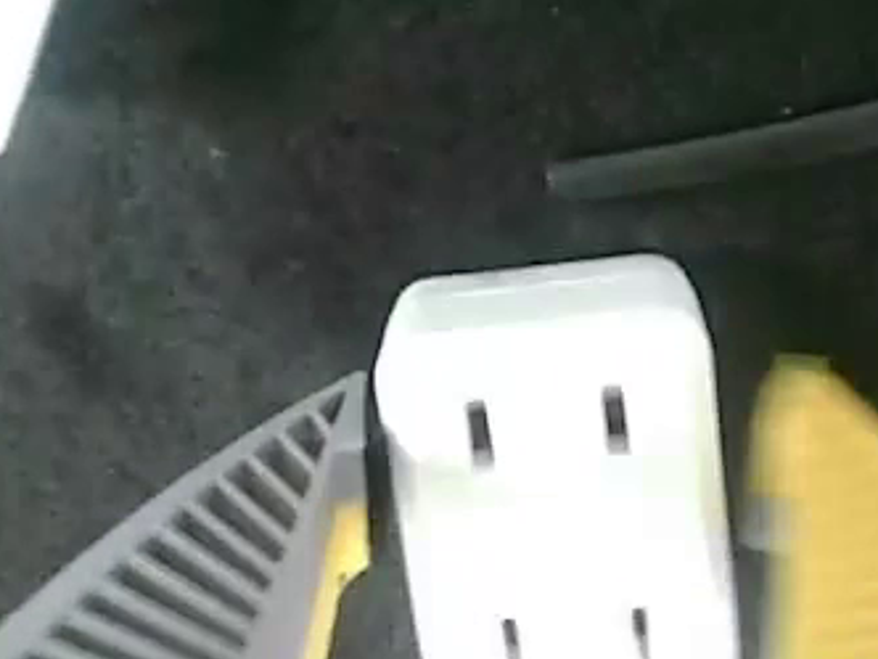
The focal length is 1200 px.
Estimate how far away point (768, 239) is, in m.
0.120
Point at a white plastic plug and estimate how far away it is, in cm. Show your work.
Position in the image: (546, 395)
Edge pixels: (405, 560), (726, 524)
Size in pixels = sqrt((726 - 405)**2 + (560 - 524)**2) = 323 px
Actual size ~ 2.8 cm
Depth = focal length * actual size / size in pixels = 1200 * 2.8 / 323 = 10.4 cm
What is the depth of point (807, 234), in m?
0.120
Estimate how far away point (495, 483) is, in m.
0.105
